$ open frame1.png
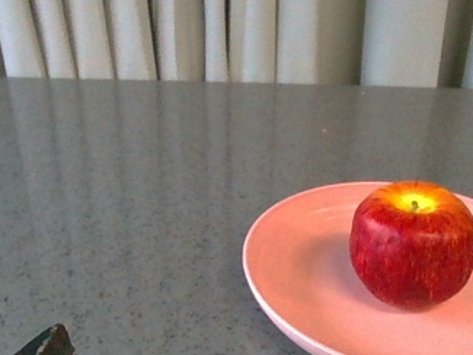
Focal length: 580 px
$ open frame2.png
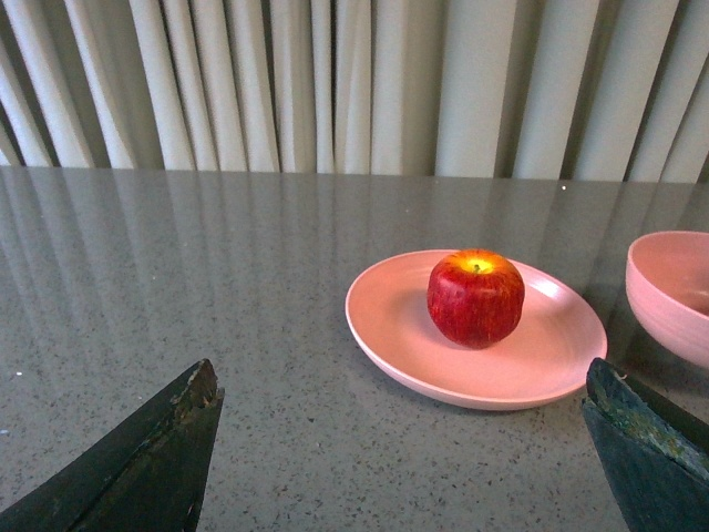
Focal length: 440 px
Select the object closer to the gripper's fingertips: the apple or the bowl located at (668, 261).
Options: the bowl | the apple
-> the apple
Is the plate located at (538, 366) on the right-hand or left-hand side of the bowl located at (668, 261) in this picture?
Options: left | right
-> left
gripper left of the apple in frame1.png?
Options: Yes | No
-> Yes
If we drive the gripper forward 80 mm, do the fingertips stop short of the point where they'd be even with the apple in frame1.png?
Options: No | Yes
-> Yes
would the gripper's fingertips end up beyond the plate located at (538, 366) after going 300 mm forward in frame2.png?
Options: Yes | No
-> Yes
